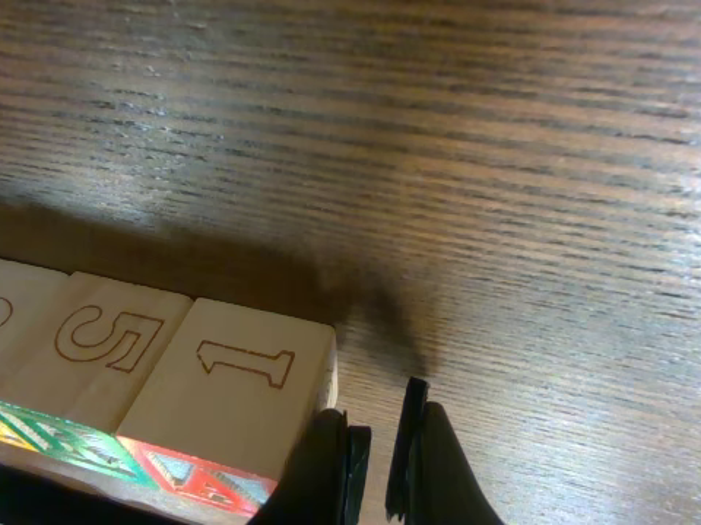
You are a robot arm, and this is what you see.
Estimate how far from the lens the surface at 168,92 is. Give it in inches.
About 2.5 in.

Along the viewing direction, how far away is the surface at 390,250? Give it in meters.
About 0.074 m.

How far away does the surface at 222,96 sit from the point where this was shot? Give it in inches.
About 2.5 in.

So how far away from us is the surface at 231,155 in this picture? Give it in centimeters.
About 6.9 cm.

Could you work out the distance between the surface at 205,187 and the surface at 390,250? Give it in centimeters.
About 3.1 cm.

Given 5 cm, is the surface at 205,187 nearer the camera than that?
No.

